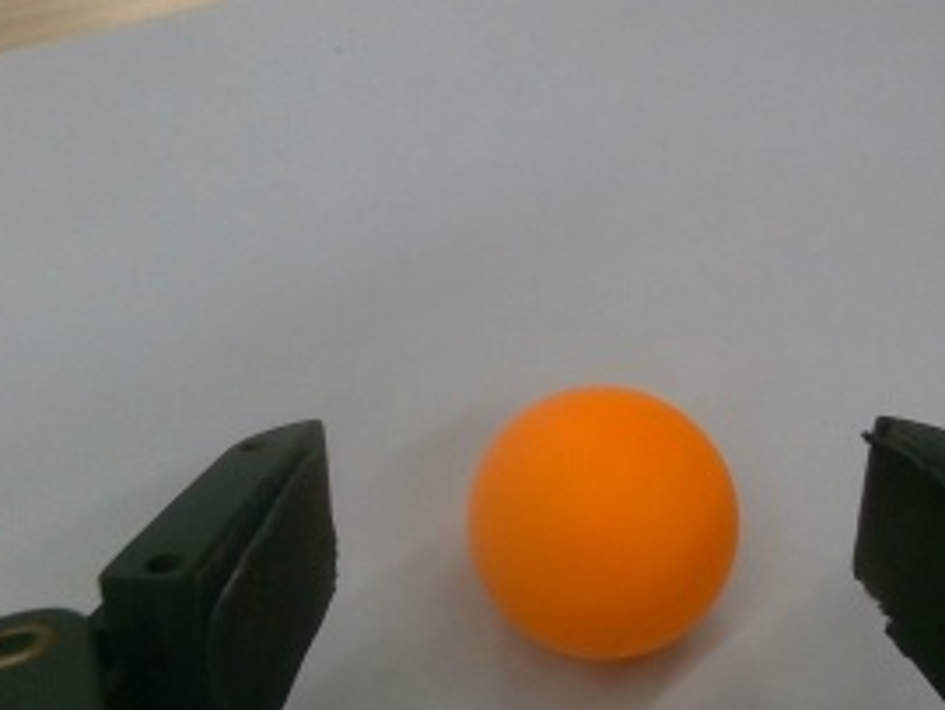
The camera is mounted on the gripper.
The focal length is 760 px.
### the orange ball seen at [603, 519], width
approximately 3.7 centimetres

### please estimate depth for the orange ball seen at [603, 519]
approximately 10.0 centimetres

